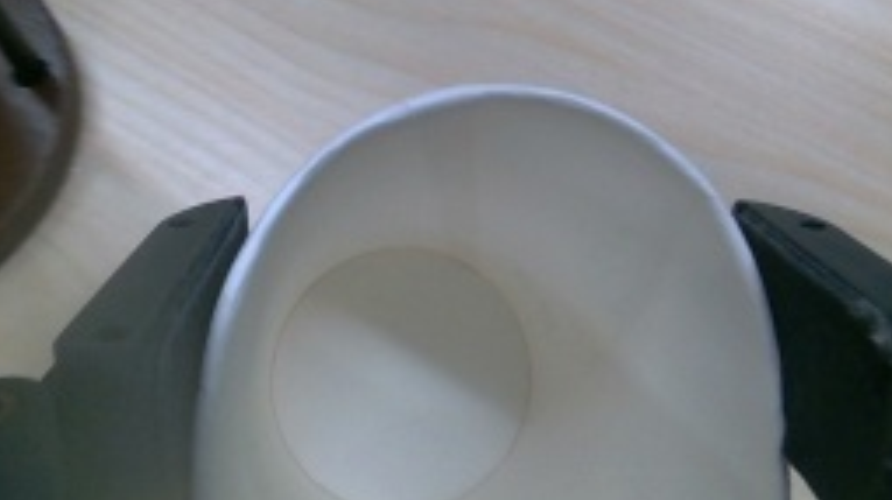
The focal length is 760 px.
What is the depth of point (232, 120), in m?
0.193
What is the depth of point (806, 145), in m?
0.199
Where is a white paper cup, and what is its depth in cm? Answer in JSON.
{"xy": [582, 494], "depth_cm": 10.8}
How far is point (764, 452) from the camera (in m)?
0.084
